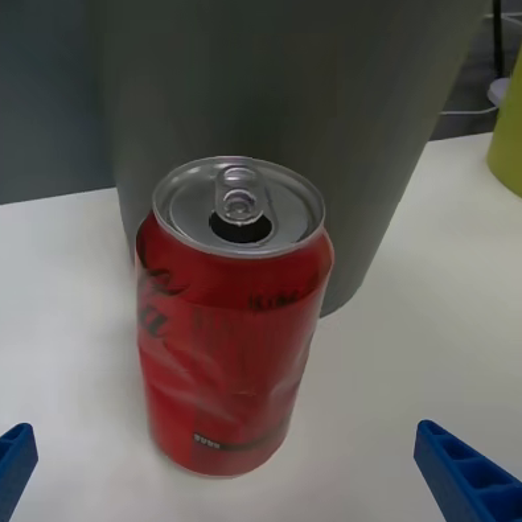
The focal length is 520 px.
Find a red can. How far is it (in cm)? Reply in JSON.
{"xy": [233, 320], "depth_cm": 15.4}
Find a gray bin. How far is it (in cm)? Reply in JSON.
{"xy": [286, 24], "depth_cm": 17.4}
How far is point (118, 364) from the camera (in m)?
0.27
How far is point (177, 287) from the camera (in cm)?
15.2
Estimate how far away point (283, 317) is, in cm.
15.8
